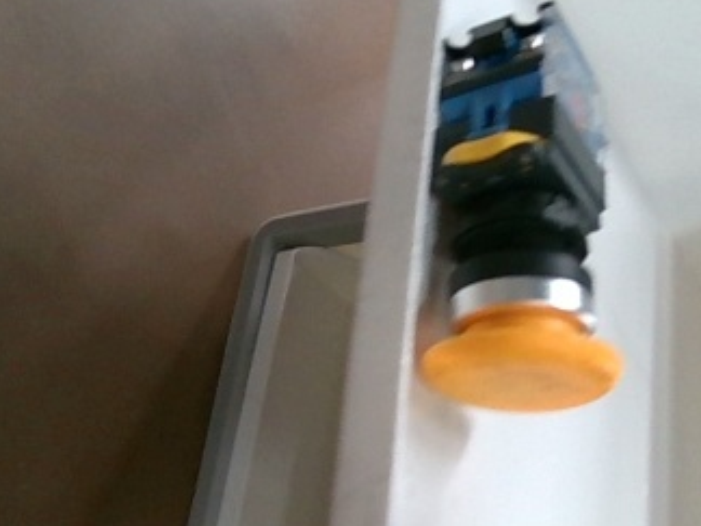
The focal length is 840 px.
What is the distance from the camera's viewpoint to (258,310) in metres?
0.440

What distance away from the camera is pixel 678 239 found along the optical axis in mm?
368

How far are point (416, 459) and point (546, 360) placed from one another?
1.64 inches

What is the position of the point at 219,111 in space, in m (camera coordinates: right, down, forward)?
(-0.067, -0.078, 0.452)

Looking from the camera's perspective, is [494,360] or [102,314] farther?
[102,314]

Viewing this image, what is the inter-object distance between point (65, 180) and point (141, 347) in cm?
7.9

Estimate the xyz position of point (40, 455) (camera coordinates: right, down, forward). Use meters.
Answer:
(-0.120, 0.075, 0.329)

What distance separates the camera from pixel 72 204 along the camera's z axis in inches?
14.13

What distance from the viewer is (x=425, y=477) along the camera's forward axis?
0.196 metres

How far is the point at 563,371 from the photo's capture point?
17.8 cm

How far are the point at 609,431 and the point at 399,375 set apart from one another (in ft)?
0.505

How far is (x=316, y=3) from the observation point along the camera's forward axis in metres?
0.555

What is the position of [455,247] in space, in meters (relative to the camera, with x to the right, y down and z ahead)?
(0.025, -0.003, 0.197)

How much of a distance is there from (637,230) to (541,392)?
6.75 inches

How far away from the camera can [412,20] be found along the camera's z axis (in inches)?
8.26

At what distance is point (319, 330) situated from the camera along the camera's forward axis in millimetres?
448

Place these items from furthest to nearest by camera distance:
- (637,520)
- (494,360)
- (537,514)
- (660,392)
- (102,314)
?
1. (102,314)
2. (660,392)
3. (637,520)
4. (537,514)
5. (494,360)

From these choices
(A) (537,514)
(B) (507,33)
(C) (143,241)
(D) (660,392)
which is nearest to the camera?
(B) (507,33)

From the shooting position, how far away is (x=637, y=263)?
1.097 feet

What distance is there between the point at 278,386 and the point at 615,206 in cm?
19.2

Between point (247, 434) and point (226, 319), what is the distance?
0.062 m

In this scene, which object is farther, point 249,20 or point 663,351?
point 249,20

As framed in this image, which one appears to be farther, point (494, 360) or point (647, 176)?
point (647, 176)
